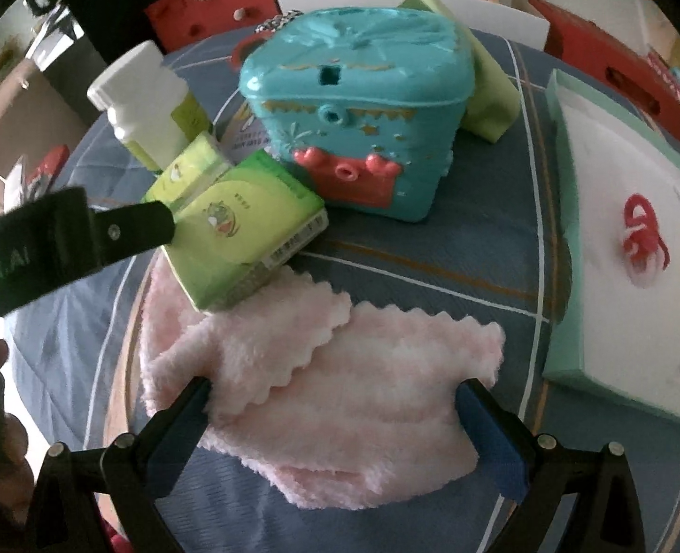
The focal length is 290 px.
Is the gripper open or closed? The gripper is open, with its two jaws spread apart.
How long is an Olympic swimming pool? An Olympic swimming pool is 50 metres long.
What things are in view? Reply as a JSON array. ["teal toy chest", "green tissue packs", "white bottle", "pink fluffy cloth", "blue checked tablecloth", "white tray with green sides", "small red and pink item", "gripper jaws"]
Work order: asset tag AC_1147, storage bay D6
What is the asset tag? The asset tag is AC_1147.
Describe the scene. A gripper reaches over a pink fluffy cloth on a table with a blue checked tablecloth. Behind the cloth are green packs, a white bottle and a teal toy chest. To the right is a white tray with green sides holding a small red and pink item.
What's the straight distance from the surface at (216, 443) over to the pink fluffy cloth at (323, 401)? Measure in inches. Approx. 1.9 in.
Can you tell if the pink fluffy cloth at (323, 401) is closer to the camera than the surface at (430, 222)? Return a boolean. True
